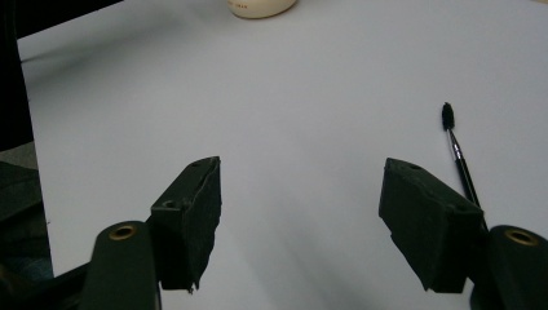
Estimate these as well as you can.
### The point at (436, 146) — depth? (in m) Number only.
0.200

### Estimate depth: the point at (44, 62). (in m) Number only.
0.396

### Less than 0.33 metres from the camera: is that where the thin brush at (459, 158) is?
yes

